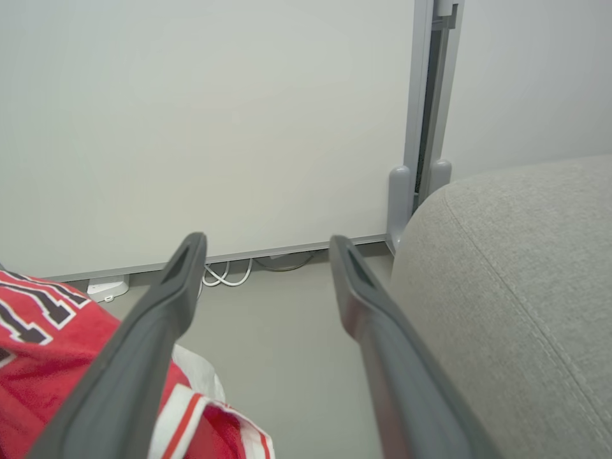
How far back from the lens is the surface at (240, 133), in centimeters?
54.8 cm
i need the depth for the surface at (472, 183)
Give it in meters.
0.362 m
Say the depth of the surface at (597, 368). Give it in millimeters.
180 mm
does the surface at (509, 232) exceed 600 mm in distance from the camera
No
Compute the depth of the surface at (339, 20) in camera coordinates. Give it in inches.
18.5 in
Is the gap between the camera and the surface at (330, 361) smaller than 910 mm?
Yes
